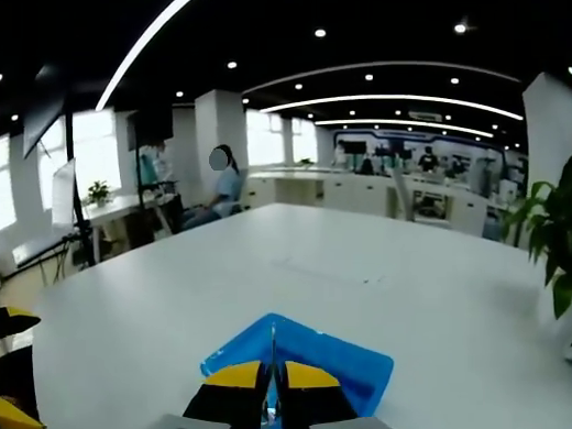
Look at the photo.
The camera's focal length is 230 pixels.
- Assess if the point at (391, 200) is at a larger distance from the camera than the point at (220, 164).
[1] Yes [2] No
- 1
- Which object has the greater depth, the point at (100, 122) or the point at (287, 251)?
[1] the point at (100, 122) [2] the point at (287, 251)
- 1
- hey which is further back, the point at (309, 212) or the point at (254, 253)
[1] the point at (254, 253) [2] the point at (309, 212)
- 2
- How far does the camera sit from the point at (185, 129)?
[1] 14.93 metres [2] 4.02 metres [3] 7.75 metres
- 2
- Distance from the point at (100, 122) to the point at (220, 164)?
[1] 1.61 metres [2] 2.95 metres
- 2
